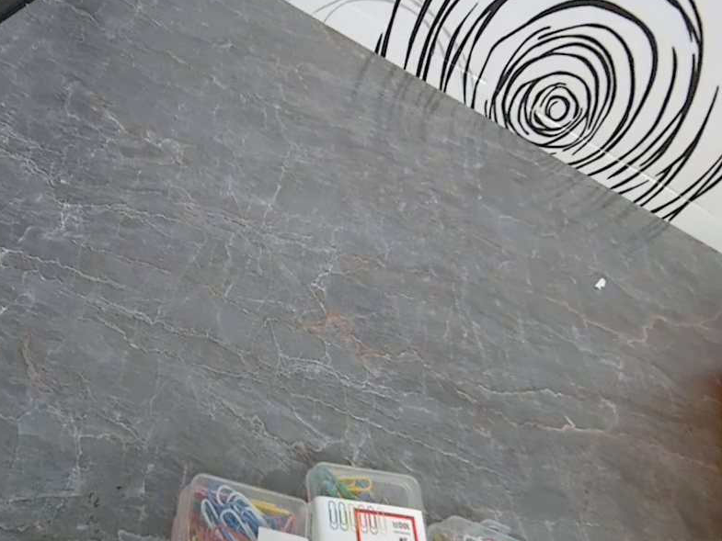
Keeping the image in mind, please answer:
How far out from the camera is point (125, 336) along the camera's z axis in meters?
0.28

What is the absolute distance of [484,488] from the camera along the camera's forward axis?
0.32 metres

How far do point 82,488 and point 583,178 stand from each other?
481 millimetres

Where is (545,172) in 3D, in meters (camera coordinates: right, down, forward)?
(0.144, -0.072, 0.556)

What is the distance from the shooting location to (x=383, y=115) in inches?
19.68

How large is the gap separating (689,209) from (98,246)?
1.764 ft

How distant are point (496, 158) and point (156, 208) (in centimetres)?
29.8

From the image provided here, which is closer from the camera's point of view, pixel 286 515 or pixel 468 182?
pixel 286 515

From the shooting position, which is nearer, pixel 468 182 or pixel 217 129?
pixel 217 129

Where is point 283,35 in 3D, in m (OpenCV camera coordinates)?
(-0.067, -0.174, 0.511)

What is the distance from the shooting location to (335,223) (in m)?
0.40

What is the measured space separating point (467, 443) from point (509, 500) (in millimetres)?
33

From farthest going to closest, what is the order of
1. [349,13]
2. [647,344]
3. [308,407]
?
[349,13], [647,344], [308,407]

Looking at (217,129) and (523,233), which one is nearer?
(217,129)

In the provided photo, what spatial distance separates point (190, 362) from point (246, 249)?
0.271 feet

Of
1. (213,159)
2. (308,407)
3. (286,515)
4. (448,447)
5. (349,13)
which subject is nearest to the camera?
(286,515)

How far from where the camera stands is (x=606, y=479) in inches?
14.35

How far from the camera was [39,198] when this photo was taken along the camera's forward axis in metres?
0.30

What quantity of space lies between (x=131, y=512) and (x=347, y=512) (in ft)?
0.29

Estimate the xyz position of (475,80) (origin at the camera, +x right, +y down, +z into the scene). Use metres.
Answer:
(0.093, -0.155, 0.598)

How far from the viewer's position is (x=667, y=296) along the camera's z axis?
0.52 meters

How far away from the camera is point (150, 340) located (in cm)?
28.2

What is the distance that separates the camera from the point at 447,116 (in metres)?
0.54
